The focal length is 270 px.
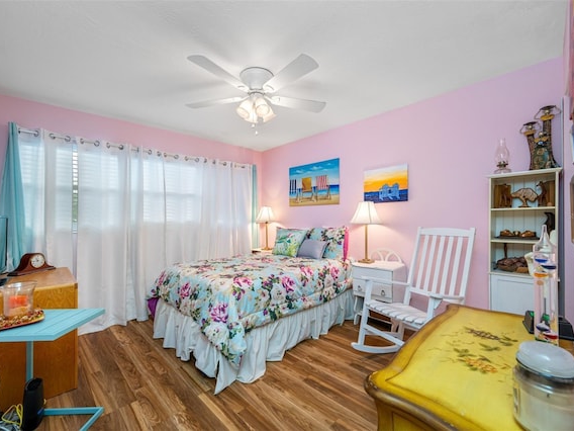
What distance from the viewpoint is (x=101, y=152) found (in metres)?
3.02

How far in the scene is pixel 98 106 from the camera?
2.82m

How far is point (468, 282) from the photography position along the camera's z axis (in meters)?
2.56

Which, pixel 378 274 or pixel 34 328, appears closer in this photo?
pixel 34 328

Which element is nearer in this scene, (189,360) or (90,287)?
(189,360)

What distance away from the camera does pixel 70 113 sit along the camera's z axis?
113 inches

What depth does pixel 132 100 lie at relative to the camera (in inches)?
106

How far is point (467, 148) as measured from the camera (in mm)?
2575

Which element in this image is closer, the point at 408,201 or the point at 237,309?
the point at 237,309

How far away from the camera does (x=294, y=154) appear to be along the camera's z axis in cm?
418

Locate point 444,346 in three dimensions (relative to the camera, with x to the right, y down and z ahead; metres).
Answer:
(0.52, 0.44, 0.92)

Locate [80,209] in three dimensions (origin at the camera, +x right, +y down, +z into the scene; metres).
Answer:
(-2.23, -0.06, 2.86)

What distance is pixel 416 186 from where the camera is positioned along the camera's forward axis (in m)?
2.92

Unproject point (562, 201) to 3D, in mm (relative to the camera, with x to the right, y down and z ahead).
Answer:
(1938, -95, 1968)

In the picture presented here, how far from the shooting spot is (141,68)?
213 cm

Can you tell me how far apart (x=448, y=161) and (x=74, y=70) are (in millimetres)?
3388

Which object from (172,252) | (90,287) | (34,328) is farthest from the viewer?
(172,252)

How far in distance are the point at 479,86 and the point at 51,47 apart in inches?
135

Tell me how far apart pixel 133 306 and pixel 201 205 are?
1.49 m

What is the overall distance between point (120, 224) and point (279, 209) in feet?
7.33

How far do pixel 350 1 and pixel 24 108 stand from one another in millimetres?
3153

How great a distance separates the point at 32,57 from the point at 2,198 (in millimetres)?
1347

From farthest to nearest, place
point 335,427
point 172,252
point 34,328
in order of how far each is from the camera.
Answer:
point 172,252, point 335,427, point 34,328
